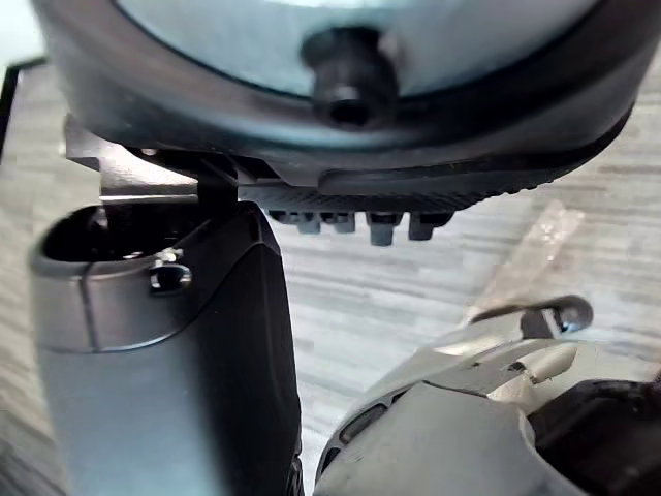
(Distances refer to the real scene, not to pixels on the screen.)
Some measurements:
The Euclidean distance from point (x=354, y=204) to point (x=418, y=324) measures 57 centimetres.
Point (x=493, y=397) lies at roughly 7 centimetres from the camera.
Comparing point (x=252, y=267) with point (x=598, y=357), the nearer to the camera is point (x=252, y=267).
From the camera's viewpoint, the farther of point (x=354, y=204) and point (x=418, y=324) is point (x=418, y=324).
The estimated depth of point (x=409, y=344) from the camera is 61 centimetres.
The straight-line distance between point (x=454, y=112) and point (x=252, y=267) is 5 centimetres.
Point (x=454, y=112) has a depth from the camera of 5 centimetres.
